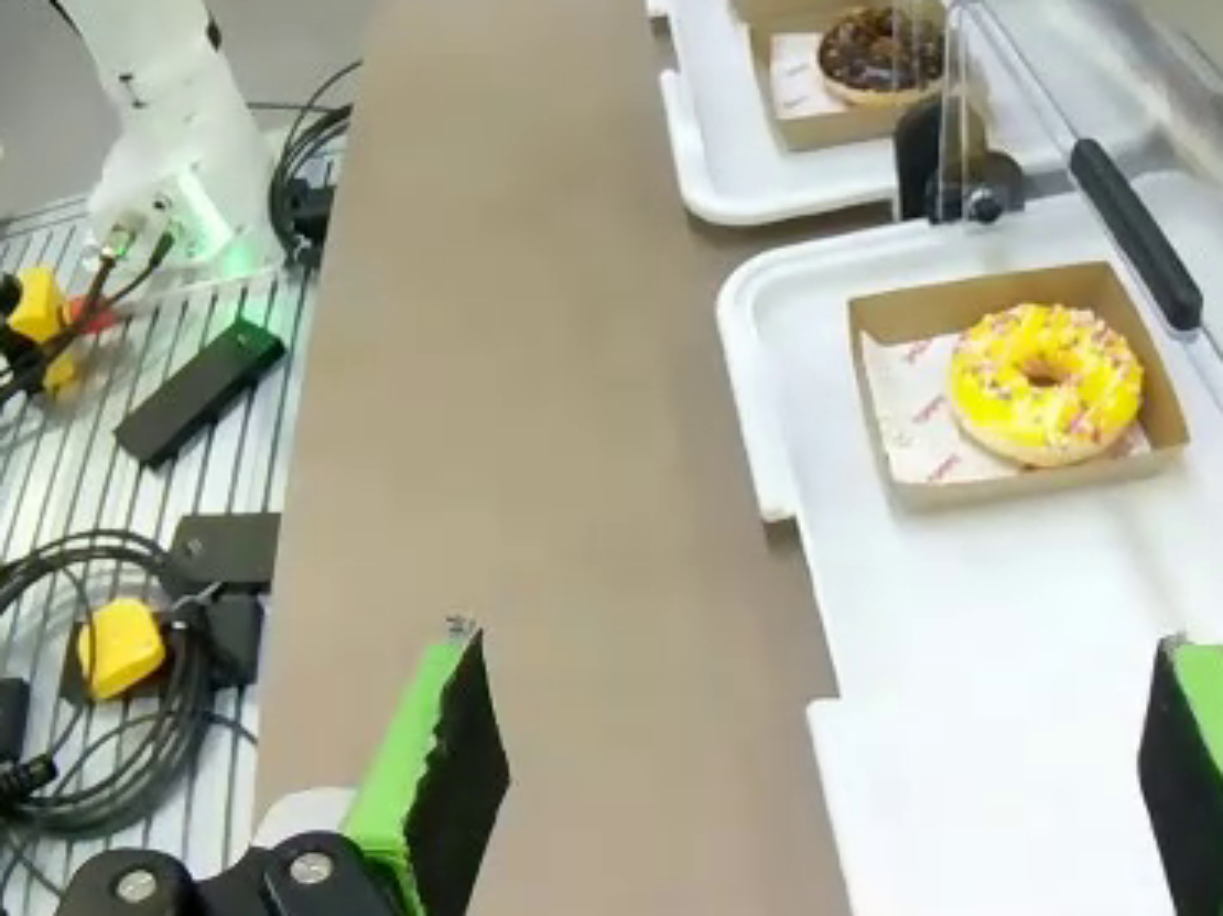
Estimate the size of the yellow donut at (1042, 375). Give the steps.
Actual span ≈ 9.2 cm
Edge pixels: (950, 385), (1142, 385)
Apparent span = 1142 - 950 = 192 px
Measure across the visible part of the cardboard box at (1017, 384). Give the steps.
Actual span ≈ 14.9 cm
Edge pixels: (863, 408), (1160, 362)
Apparent span = √((1160 - 863)² + (408 - 362)²) = 301 px
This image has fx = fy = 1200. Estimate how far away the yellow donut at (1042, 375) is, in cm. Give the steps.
Depth = focal length × actual span / apparent span = 1200 × 9.2 / 192 = 57.5 cm
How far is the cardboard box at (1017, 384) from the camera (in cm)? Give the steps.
Depth = focal length × actual span / apparent span = 1200 × 14.9 / 301 = 59.4 cm
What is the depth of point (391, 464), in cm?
62.4
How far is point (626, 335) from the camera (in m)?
0.673
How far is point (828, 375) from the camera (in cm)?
61.8
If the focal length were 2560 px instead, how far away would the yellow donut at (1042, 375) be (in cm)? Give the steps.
Depth = focal length × actual span / apparent span = 2560 × 9.2 / 192 = 122.7 cm
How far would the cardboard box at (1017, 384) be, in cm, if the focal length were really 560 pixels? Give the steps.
Depth = focal length × actual span / apparent span = 560 × 14.9 / 301 = 27.7 cm
